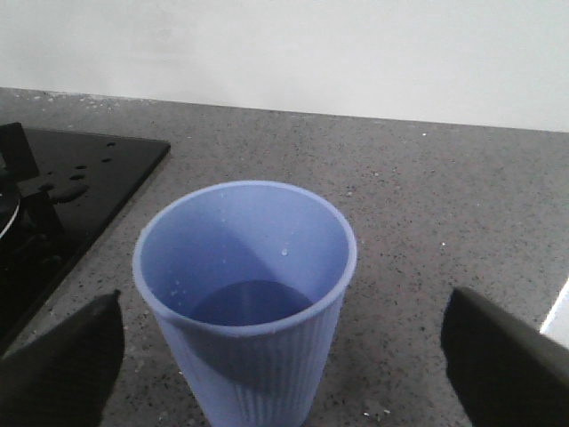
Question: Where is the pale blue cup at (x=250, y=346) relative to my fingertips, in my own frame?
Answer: You'd move 12 millimeters left, 18 millimeters down and 13 millimeters forward.

